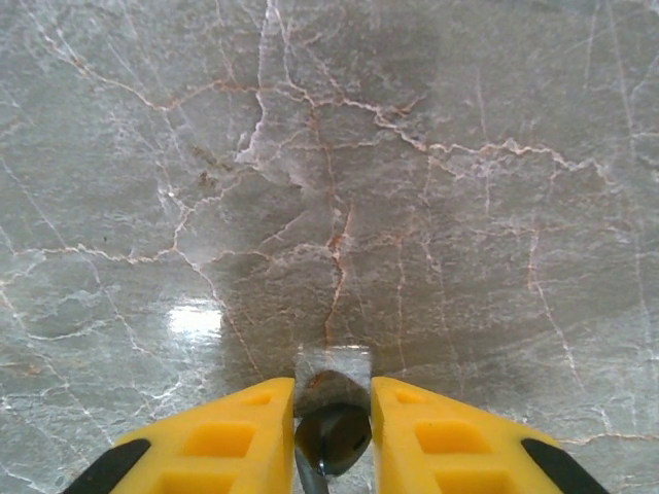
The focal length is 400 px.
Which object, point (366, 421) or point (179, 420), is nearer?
point (179, 420)

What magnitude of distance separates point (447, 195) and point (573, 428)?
0.07 m

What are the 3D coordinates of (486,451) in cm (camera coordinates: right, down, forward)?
(2.4, 3.2, 6.2)

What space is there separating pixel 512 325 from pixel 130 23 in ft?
0.30

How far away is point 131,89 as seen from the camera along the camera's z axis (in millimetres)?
70

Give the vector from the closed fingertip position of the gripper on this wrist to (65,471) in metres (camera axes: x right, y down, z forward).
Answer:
(-0.070, 0.024, 0.011)

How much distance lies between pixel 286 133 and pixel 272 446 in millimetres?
52

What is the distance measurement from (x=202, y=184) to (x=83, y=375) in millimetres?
56

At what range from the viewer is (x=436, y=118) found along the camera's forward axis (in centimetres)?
7.1

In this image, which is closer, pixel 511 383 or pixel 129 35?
pixel 129 35

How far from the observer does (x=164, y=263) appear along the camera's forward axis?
0.269 feet

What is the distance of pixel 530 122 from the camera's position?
7.1 centimetres

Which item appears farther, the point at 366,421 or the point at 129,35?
the point at 366,421

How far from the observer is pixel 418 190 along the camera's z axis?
2.97 inches

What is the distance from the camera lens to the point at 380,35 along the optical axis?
2.61 inches

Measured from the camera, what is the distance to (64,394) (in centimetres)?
9.5

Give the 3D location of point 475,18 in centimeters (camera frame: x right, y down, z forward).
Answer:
(2.3, -3.7, 6.5)

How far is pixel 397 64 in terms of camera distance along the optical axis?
6.8cm

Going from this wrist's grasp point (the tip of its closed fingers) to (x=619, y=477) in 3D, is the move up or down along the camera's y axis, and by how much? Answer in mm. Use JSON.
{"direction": "down", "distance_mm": 23}

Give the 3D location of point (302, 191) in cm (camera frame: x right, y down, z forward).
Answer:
(-0.6, -1.0, 7.6)

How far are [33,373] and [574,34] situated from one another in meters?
0.13

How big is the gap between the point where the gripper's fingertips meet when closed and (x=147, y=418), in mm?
46

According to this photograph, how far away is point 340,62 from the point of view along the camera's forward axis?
0.223 feet

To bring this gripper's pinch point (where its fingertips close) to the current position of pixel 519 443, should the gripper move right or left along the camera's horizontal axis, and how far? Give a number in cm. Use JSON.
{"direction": "right", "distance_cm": 2.8}
